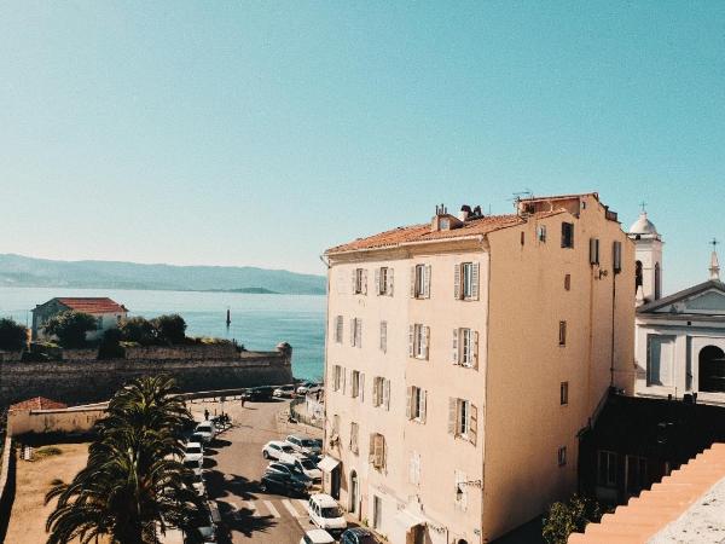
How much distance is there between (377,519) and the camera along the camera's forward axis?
3197 cm

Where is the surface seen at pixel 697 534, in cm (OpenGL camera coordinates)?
(230, -180, -403)

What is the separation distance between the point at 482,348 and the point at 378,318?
31.9 ft

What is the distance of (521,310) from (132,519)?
17.8 m

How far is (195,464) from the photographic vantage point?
40188 mm

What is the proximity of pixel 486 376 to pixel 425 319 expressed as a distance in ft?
17.5

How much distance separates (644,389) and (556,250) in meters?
14.6

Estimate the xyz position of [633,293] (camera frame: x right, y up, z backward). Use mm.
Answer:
(15919, -1241, -34500)

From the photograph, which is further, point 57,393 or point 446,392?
point 57,393

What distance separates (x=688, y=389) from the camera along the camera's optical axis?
3497 centimetres

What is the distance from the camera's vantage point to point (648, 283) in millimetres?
41188

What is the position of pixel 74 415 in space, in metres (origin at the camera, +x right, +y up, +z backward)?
(-25.03, -12.44, -51.06)

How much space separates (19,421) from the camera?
161 feet

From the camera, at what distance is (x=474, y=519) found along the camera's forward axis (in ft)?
79.8

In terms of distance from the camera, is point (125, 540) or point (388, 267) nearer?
point (125, 540)

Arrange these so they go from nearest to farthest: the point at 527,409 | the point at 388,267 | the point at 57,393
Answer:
1. the point at 527,409
2. the point at 388,267
3. the point at 57,393

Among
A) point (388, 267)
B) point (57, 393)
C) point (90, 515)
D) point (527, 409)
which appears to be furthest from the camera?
point (57, 393)

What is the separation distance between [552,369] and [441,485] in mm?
7588

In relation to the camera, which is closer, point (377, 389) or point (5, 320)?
point (377, 389)

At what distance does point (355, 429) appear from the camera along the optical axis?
34969 mm

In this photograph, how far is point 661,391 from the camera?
36.2 m

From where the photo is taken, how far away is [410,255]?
3067 centimetres

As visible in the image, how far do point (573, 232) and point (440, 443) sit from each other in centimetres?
1219
